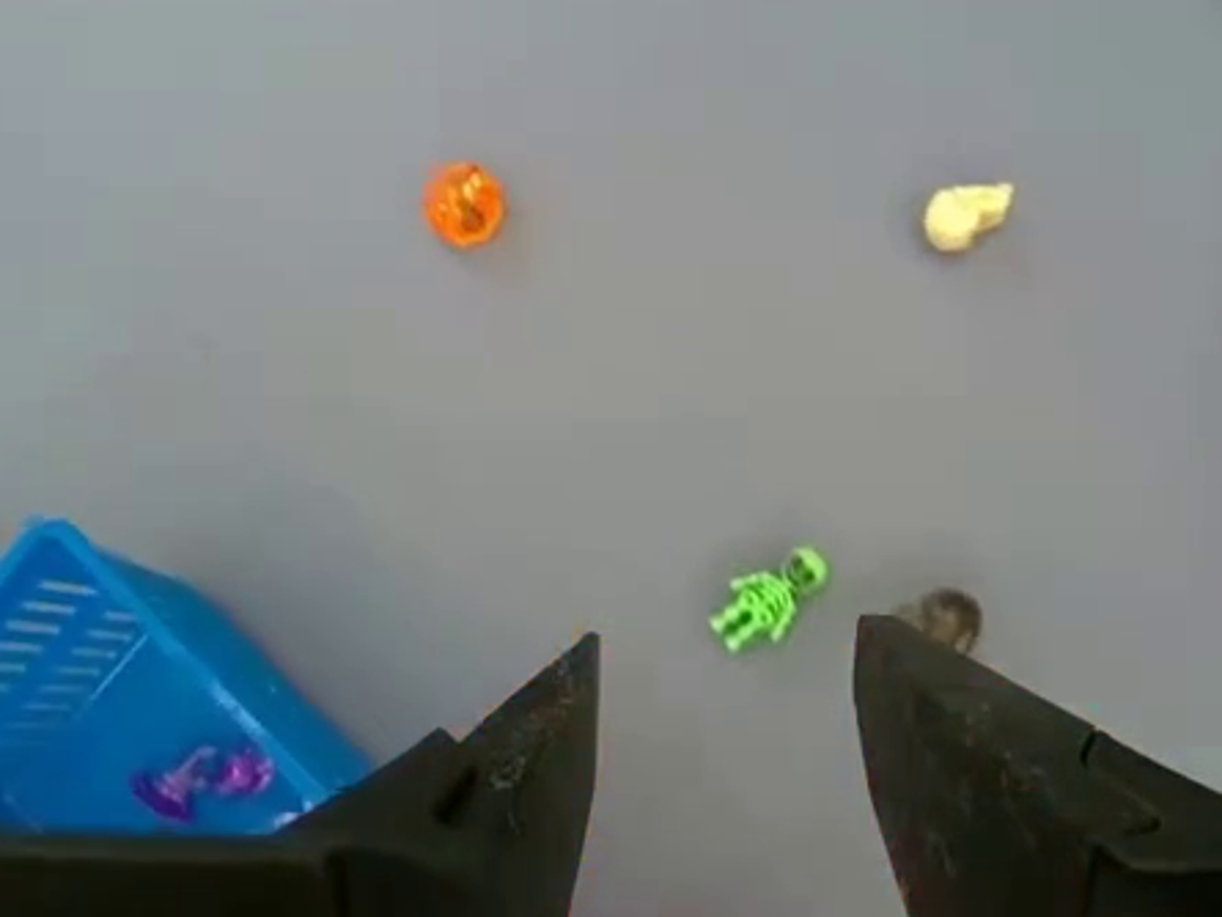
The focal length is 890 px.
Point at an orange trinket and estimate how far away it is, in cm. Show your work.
Position in the image: (462, 204)
Edge pixels: (465, 163), (465, 248)
Size in pixels = 248 - 163 = 85 px
Physical size ~ 2.5 cm
Distance = focal length * physical size / size in pixels = 890 * 2.5 / 85 = 26.2 cm
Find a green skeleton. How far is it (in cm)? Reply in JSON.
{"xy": [767, 597], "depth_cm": 24.0}
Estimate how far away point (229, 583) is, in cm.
27.3
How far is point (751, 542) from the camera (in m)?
0.25
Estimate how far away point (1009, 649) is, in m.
0.24
